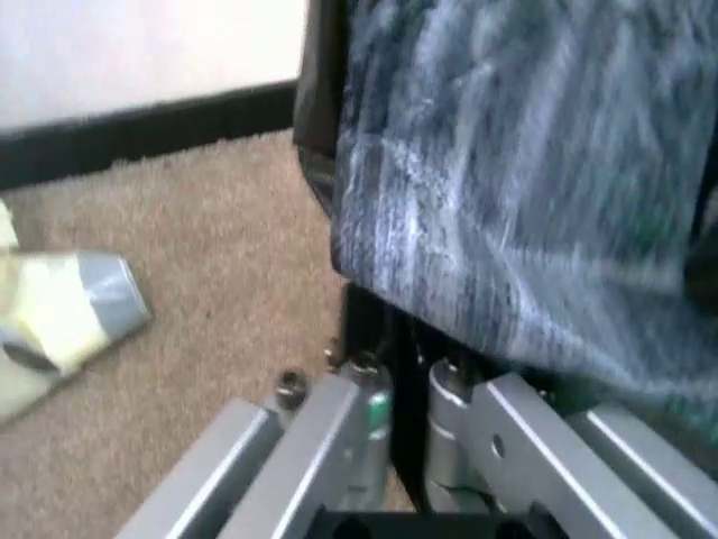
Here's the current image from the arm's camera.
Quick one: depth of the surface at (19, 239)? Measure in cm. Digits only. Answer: 37.3
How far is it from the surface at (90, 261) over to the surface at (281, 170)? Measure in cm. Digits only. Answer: 21.9
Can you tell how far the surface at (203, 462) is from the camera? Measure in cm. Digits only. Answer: 6.7
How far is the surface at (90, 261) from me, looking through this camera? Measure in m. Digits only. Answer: 0.308
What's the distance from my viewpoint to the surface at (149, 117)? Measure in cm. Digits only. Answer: 43.1
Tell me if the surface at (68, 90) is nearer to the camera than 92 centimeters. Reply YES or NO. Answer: YES
